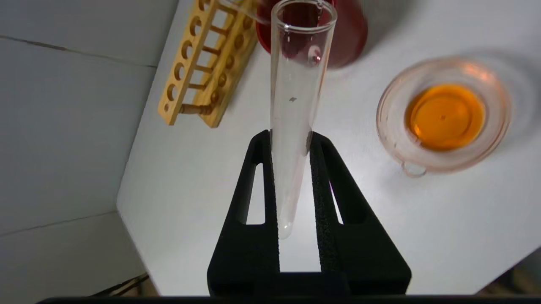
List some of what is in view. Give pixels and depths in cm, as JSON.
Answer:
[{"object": "dark-red cup", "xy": [347, 37], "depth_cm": 24.3}, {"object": "container", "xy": [390, 127], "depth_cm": 24.8}]

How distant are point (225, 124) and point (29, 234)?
54.5 cm

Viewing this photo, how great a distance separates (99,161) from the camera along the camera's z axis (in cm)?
59.9

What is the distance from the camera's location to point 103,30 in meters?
0.447

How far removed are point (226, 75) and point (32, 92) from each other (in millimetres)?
327

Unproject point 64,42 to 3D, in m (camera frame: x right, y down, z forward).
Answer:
(-0.320, -0.169, 0.424)

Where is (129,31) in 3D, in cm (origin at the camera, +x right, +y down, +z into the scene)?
(-24.0, -20.7, 47.1)

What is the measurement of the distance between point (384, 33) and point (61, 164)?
2.025 feet

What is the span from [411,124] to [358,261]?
0.221 metres

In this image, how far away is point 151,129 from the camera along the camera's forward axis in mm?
564

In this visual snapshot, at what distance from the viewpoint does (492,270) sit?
0.725 feet

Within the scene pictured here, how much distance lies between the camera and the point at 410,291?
26.2 cm

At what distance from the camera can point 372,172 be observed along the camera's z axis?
279mm

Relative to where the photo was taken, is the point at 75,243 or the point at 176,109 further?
the point at 75,243

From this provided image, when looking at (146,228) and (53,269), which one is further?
(53,269)

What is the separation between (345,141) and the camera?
0.297m

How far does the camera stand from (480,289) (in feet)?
0.742

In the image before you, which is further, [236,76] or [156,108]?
[156,108]
